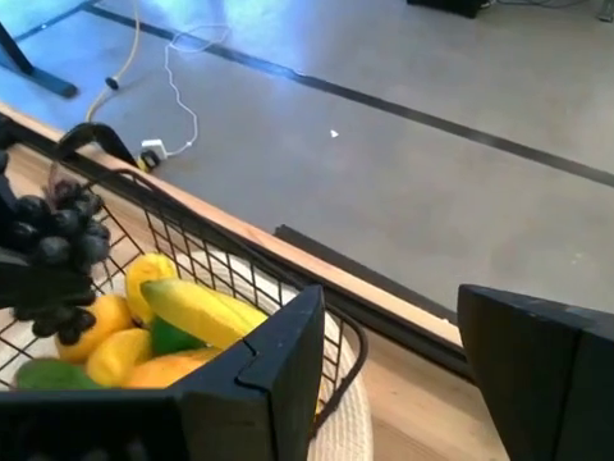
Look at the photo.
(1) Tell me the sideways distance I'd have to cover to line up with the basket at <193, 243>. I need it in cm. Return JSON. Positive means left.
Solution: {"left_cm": 19.2}
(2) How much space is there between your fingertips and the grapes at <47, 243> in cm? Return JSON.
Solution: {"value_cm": 26.5}
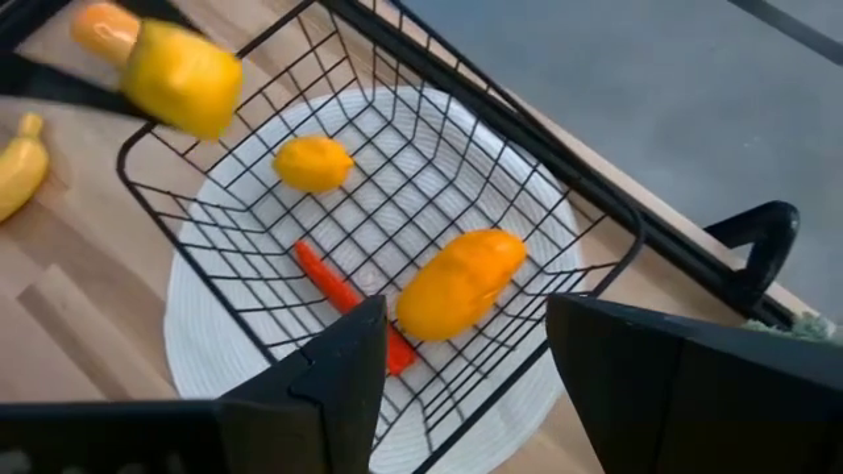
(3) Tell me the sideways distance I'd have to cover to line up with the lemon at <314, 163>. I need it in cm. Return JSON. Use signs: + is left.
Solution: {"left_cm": 10.9}
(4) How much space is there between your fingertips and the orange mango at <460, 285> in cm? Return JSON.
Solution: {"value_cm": 21.4}
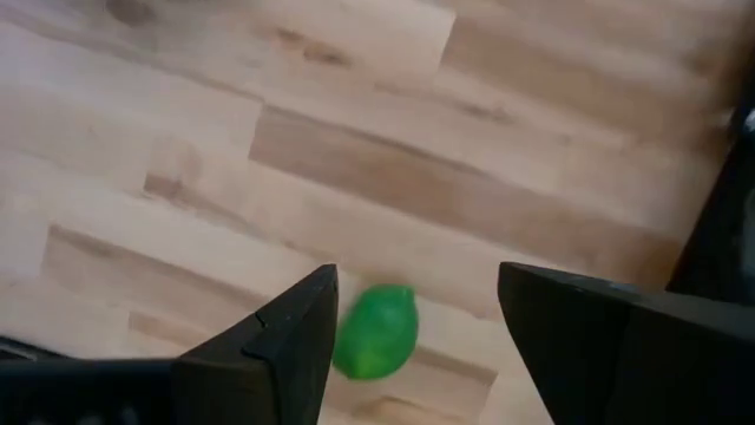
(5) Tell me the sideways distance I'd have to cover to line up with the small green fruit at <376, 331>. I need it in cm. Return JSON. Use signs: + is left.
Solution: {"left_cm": 1.6}
